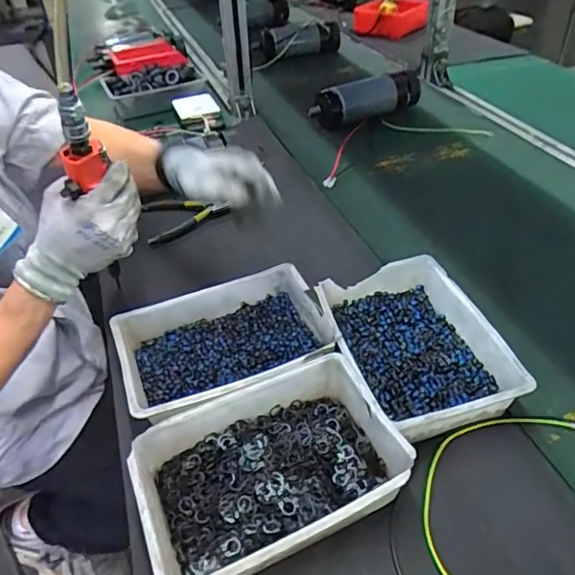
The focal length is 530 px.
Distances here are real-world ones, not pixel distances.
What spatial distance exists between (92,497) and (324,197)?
57.5 centimetres

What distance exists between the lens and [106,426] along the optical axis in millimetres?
737

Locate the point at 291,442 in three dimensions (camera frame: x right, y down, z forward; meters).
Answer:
(0.003, 0.134, 0.459)

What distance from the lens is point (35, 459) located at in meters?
0.71

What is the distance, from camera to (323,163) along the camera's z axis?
90.3cm

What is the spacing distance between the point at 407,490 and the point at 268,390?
144 mm

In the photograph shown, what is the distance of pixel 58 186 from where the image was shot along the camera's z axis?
519 millimetres

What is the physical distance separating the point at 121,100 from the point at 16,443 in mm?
753

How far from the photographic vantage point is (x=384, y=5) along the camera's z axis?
149.1 centimetres

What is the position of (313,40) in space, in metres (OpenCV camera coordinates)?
(0.070, -0.676, 1.442)

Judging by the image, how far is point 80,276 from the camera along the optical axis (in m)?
0.55

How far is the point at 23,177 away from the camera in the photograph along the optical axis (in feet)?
2.30

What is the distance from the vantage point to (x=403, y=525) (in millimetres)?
413

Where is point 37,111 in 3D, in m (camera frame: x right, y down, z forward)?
(-0.308, -0.218, 0.651)

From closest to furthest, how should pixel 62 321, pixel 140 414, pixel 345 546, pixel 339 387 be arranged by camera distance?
pixel 345 546, pixel 140 414, pixel 339 387, pixel 62 321

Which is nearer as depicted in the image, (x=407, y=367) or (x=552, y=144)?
(x=407, y=367)

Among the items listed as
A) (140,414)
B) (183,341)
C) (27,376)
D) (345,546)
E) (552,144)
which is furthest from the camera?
(552,144)

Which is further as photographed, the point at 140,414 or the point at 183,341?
the point at 183,341

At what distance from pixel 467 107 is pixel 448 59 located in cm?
13.5

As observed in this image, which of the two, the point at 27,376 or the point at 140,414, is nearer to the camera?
the point at 140,414

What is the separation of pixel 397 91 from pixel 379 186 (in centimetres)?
31.2

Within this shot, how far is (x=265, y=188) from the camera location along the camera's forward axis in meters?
0.52

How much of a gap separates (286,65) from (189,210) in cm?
79.0
